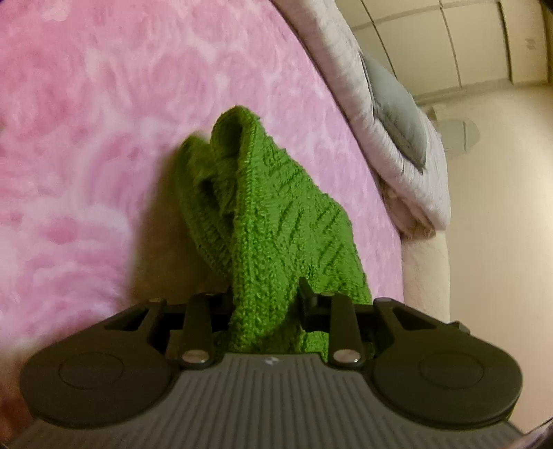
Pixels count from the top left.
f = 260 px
1. How far back from the lens is pixel 140,174? [millimetres]
171
2. What's the camera's distance to the grey pillow? [millimetres]
780
3. Any pink flowered blanket in view? Yes or no?
yes
4. So is pixel 334,112 further from the camera than 1000 millimetres, would you say? Yes or no?
no
5. What's the camera's distance to the rolled white quilt seen at 397,165? [millimetres]
872
